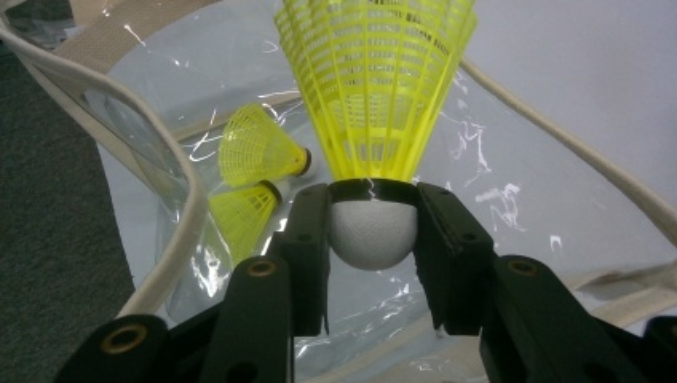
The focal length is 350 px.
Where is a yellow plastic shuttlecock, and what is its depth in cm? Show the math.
Position in the image: (262, 155)
Opposite edges: (257, 104), (268, 179)
Size in pixels = √((268 - 257)² + (179 - 104)²) = 76 px
Real size ≈ 5.9 cm
Distance from the camera = focal length · real size / size in pixels = 350 · 5.9 / 76 = 27.2 cm
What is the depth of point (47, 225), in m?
0.91
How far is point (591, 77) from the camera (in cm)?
42.6
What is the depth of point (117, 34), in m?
0.22
